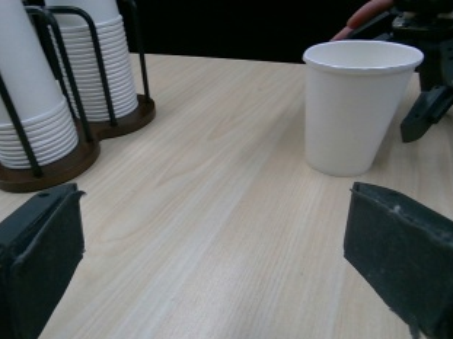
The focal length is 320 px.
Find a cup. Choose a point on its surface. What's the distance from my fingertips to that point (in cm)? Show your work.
Where the fingertips would meet: pixel (216, 195), depth ~ 11.4 cm
Cup: pixel (360, 70), depth ~ 20.6 cm
Forward = object depth - fingertip depth = 20.6 - 11.4 = 9.2 cm
Right of the fingertips ~ 10.3 cm
Down from the fingertips ~ -7.6 cm
Straight-line distance = sqrt(forward**2 + right**2 + down**2) = sqrt(9.2**2 + 10.3**2 + (-7.6)**2) = 15.8 cm
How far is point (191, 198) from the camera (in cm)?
25.3
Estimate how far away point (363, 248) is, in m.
0.09
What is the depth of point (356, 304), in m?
0.17
